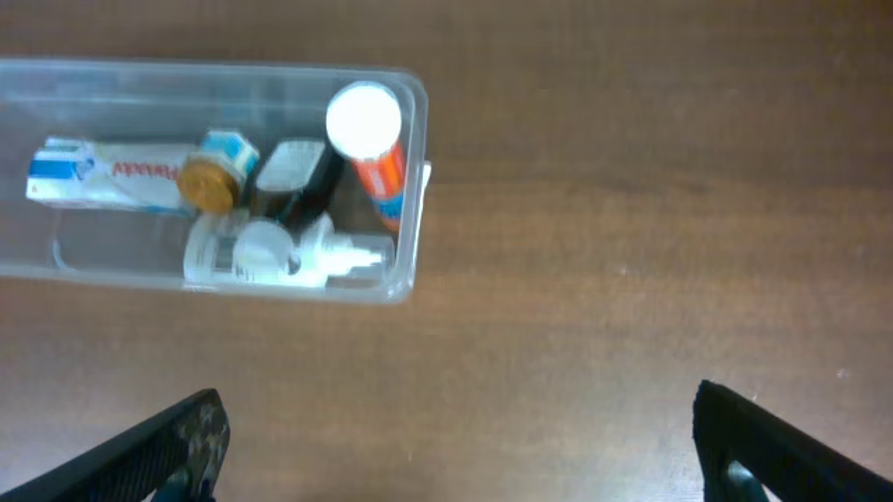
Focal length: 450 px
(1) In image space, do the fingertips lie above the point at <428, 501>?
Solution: yes
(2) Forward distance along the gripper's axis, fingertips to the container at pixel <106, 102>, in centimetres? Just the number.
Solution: 24.7
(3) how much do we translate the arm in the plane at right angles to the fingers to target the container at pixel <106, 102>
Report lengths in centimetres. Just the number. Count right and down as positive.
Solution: (-23.2, -3.5)
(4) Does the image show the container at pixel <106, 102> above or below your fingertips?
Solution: above
